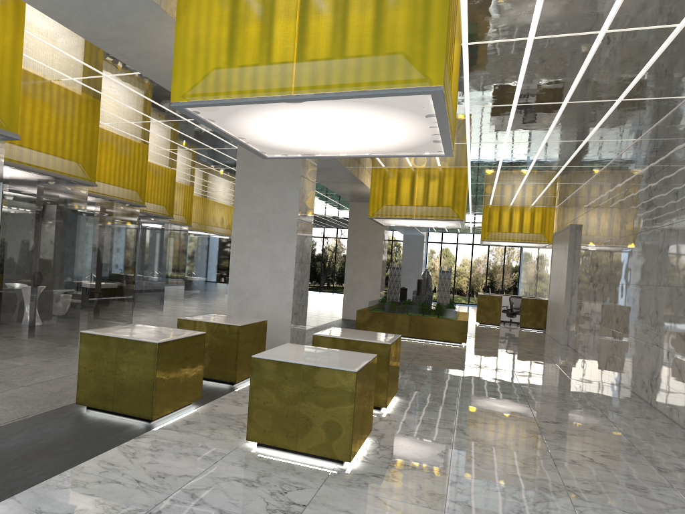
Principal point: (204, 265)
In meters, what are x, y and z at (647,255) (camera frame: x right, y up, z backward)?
(9.61, 0.22, -12.36)

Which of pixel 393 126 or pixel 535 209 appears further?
pixel 535 209

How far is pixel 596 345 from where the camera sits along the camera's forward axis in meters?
16.7

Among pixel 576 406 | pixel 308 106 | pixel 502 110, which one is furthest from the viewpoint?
pixel 502 110

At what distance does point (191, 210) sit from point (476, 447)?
72.6 feet

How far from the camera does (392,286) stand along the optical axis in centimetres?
2217

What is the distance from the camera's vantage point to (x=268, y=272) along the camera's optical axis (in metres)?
13.4

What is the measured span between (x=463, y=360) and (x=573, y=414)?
5.67m

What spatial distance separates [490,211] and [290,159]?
19.3 meters

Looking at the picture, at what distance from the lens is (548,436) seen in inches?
339

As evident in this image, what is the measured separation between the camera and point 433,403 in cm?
1022

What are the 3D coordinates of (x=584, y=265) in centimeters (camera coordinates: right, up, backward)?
(1290, 1, -1936)

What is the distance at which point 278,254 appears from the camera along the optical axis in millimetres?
13251

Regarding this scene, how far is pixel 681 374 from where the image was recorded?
390 inches

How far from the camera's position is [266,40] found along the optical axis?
21.1 ft

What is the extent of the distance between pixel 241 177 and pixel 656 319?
9.06m

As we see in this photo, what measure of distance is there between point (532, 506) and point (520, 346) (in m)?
16.2

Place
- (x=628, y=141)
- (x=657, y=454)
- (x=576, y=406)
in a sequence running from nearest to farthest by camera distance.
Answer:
(x=657, y=454) → (x=576, y=406) → (x=628, y=141)

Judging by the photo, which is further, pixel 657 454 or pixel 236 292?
pixel 236 292

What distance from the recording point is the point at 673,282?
10.7m

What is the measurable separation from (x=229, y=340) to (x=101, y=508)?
217 inches

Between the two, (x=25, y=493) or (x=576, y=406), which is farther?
(x=576, y=406)

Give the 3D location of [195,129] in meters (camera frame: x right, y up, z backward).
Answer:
(-0.21, 3.81, -15.97)
